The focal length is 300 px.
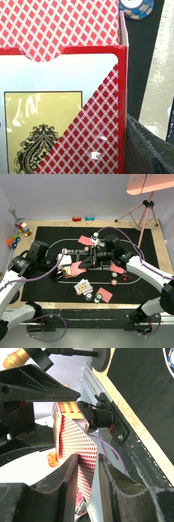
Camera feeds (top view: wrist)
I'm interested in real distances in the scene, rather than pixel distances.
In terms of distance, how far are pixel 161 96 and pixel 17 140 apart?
27.8cm

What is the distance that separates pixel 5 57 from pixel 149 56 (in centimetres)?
27.6

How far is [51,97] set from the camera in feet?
0.382

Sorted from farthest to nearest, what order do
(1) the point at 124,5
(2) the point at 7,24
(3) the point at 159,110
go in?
1. (3) the point at 159,110
2. (1) the point at 124,5
3. (2) the point at 7,24

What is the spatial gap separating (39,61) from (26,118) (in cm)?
2.3

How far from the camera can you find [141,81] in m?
0.368

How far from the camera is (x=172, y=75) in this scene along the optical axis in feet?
1.211

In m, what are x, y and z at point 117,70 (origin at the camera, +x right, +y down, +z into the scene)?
(0.011, -0.006, 0.116)

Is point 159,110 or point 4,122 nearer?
point 4,122

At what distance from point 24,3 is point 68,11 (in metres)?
0.017

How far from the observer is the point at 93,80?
11.6 cm

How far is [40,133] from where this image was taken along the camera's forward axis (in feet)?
0.387

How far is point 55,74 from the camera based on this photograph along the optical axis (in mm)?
115

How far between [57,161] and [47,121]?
1.6 cm

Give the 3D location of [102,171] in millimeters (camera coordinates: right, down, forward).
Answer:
(6, 33, 122)

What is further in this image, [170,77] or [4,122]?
[170,77]

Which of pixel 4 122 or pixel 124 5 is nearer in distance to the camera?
pixel 4 122

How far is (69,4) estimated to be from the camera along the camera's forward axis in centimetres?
11.6

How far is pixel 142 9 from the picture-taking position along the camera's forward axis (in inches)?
13.79

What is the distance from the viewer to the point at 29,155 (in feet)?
0.391

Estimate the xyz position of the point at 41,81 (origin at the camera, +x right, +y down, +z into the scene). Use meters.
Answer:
(-0.018, -0.002, 0.115)

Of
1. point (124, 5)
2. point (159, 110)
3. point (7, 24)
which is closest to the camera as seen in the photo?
point (7, 24)
